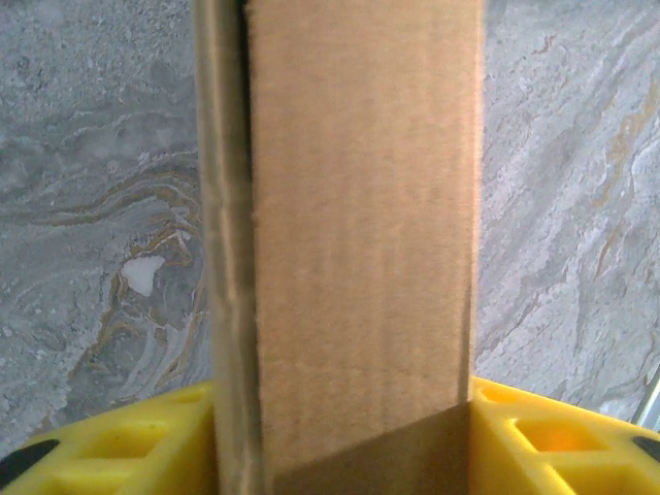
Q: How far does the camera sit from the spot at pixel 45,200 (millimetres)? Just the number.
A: 194
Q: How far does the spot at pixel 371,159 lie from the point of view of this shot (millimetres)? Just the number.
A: 63
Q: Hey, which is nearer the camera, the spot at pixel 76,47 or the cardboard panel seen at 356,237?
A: cardboard panel seen at 356,237
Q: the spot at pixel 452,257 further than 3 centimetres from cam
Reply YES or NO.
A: YES.
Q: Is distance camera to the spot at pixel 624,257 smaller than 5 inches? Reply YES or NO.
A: NO.
